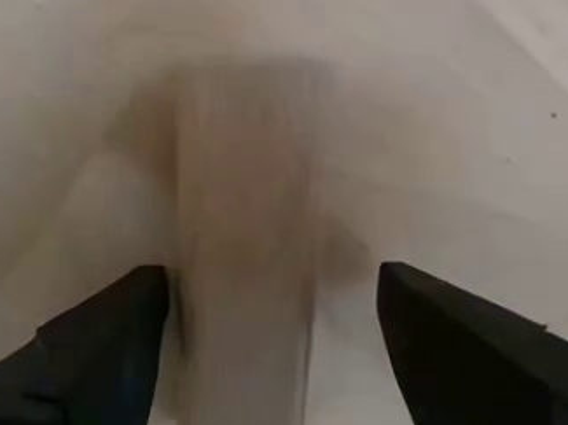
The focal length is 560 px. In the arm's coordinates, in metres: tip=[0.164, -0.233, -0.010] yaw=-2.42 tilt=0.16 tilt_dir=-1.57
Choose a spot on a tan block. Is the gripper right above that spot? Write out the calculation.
Tan block: at (242, 259)
Where the gripper would land: (269, 286)
Gap right in the picture ≈ -0.006 m
Gap up in the picture ≈ 0.007 m
Picture right, in the arm's axes = (cos(yaw), sin(yaw)) = (cos(-2.42), sin(-2.42)) = (-0.751, -0.661)
Picture up, in the arm's axes = (-sin(yaw), cos(yaw)) = (0.661, -0.751)
Move = gap right × picture right + gap up × picture up = -0.006 × (-0.751, -0.661) + 0.007 × (0.661, -0.751) = (0.009, -0.001) m
Target = tip + move = (0.164, -0.233) + (0.009, -0.001) = (0.173, -0.234) m
Distance to move = √(0.009² + (-0.001)²) = 0.009 m
Lined up (within 0.02 m)? 0.009 < 0.02, so yes
